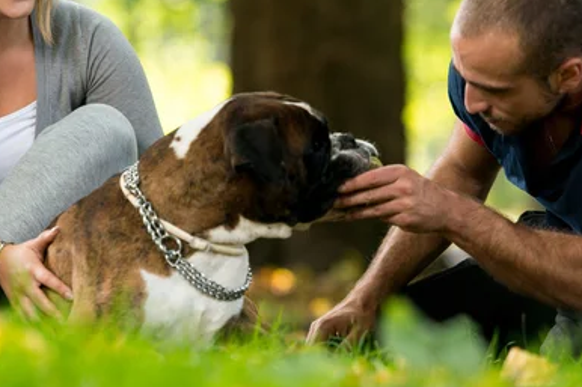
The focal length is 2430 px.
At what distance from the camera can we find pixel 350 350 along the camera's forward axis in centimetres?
929

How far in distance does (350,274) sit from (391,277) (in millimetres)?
9040

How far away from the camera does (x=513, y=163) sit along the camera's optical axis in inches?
410

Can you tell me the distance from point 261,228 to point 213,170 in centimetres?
34

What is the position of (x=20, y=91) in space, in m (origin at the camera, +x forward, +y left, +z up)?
(11.02, 1.23, 0.47)

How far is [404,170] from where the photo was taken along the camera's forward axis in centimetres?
891

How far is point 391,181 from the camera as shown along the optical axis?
29.2 feet

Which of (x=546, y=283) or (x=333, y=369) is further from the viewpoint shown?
(x=546, y=283)

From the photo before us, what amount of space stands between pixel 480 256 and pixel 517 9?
994 millimetres

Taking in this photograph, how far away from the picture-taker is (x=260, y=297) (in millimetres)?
18870

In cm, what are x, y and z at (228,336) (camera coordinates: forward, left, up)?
(930, 24, -55)

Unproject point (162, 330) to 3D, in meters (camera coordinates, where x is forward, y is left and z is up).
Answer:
(8.63, 0.46, -0.49)

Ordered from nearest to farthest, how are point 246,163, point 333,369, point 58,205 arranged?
point 333,369 → point 246,163 → point 58,205

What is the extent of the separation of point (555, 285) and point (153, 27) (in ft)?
209

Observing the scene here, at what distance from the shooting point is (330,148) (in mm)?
9366

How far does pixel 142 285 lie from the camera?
9.00 m

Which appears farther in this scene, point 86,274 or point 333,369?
point 86,274

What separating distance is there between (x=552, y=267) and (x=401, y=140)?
11813 mm

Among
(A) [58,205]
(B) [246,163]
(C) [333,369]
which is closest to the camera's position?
(C) [333,369]

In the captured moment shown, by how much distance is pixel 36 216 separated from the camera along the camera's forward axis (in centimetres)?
1014

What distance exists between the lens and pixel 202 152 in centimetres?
907

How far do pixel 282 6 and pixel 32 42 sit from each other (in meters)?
9.80

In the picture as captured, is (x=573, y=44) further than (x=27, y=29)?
No
